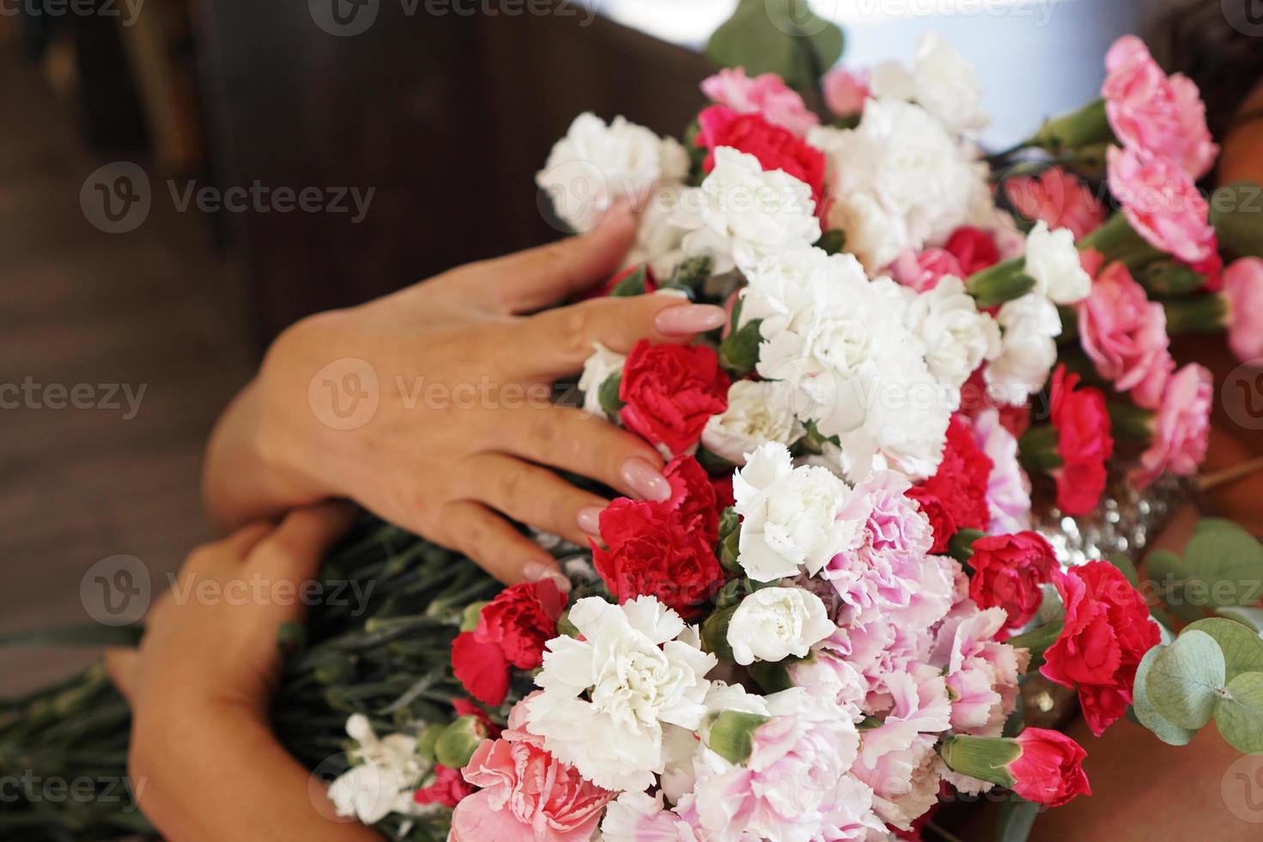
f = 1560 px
Question: Judge whether the red carnation at (1100,640) lies more than 20 centimetres away from the camera.
(A) No (B) Yes
Answer: B

Question: Tell me which of the white carnation at (619,691) and the pink carnation at (1126,335) sits nearer to the lens.
(A) the pink carnation (B) the white carnation
Answer: B

Question: Who's closer to the camera, the spot at pixel (1000,672) or the spot at pixel (1184,499)?
(A) the spot at pixel (1184,499) (B) the spot at pixel (1000,672)
Answer: B

